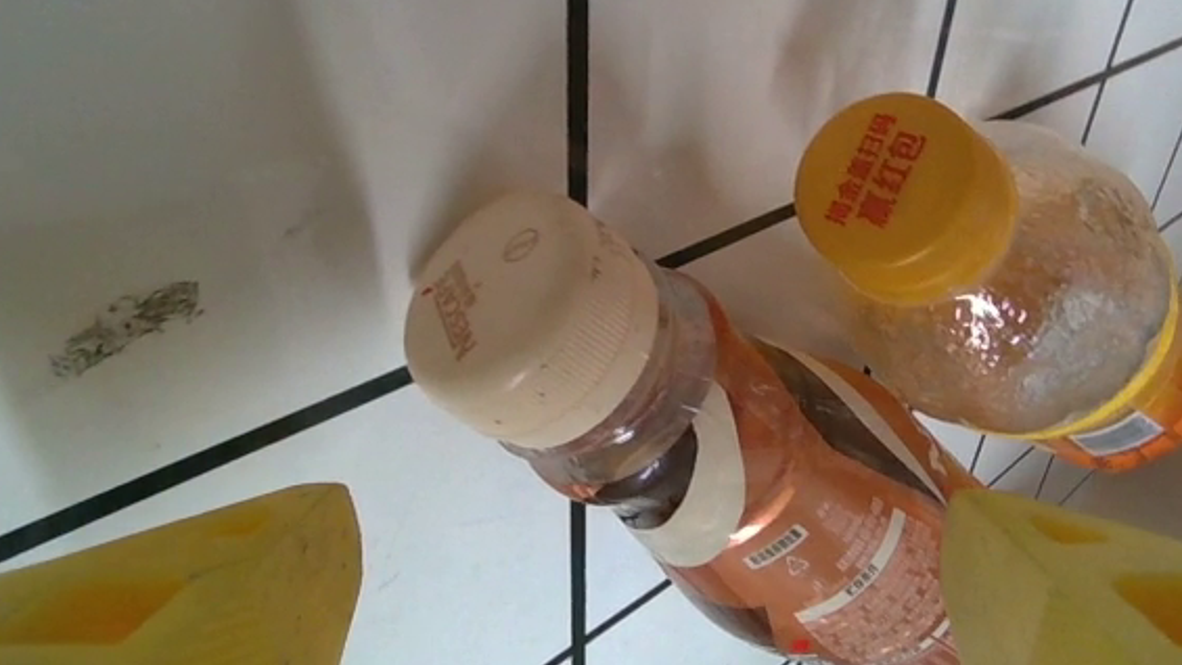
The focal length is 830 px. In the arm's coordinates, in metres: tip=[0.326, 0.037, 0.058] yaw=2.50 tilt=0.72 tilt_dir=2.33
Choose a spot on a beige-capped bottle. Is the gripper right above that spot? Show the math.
Beige-capped bottle: at (680, 448)
Going straight down, the gripper lands at: (560, 440)
Gap right in the image: about 0.016 m
Gap up in the image: about -0.010 m
Image right, in the arm's axes = (cos(yaw), sin(yaw)) = (cos(2.50), sin(2.50)) = (-0.801, 0.598)
Image up, in the arm's axes = (-sin(yaw), cos(yaw)) = (-0.598, -0.801)
Move = gap right * image right + gap up * image up = 0.016 * (-0.801, 0.598) + (-0.010) * (-0.598, -0.801) = (-0.007, 0.018) m
Goal = tip + move = (0.326, 0.037) + (-0.007, 0.018) = (0.319, 0.055) m
Length of the move = sqrt((-0.007)^2 + 0.018^2) = 0.019 m
Lined up (within 0.02 m)? 0.019 < 0.02, so yes
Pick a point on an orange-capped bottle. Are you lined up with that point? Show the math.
Orange-capped bottle: at (1015, 281)
Going straight down, the gripper lands at: (560, 440)
Gap right in the image: about 0.082 m
Gap up in the image: about -0.006 m, after correcting for the viewing angle (in raw pixels, the point is above the landing spot)
Image right, in the arm's axes = (cos(yaw), sin(yaw)) = (cos(2.50), sin(2.50)) = (-0.801, 0.598)
Image up, in the arm's axes = (-sin(yaw), cos(yaw)) = (-0.598, -0.801)
Move = gap right * image right + gap up * image up = 0.082 * (-0.801, 0.598) + (-0.006) * (-0.598, -0.801) = (-0.062, 0.054) m
Goal = tip + move = (0.326, 0.037) + (-0.062, 0.054) = (0.264, 0.091) m
Length of the move = sqrt((-0.062)^2 + 0.054^2) = 0.082 m
Lined up (within 0.02 m)? 0.082 >= 0.02, so no
